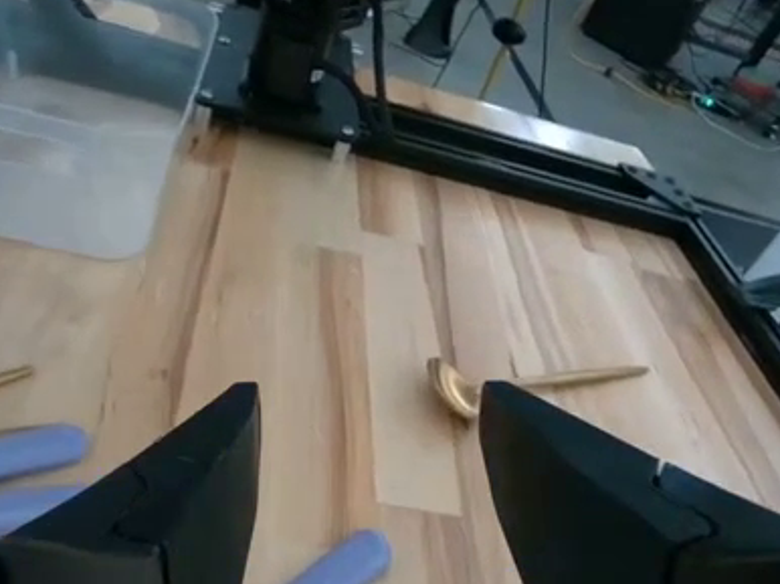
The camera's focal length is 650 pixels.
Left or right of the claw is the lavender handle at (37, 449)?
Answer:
left
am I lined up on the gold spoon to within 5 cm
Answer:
no
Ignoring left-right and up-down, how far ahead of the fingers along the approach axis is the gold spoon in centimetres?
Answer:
20.2 cm
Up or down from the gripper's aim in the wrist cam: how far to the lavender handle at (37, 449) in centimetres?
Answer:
down 9.1 cm
